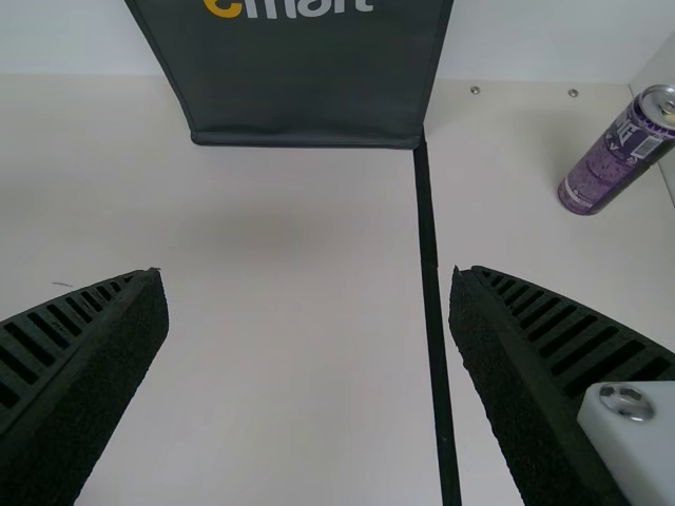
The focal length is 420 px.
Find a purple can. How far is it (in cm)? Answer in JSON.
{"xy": [615, 155], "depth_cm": 41.0}
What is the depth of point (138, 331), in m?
0.097
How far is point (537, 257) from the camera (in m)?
0.474
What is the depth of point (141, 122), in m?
0.547
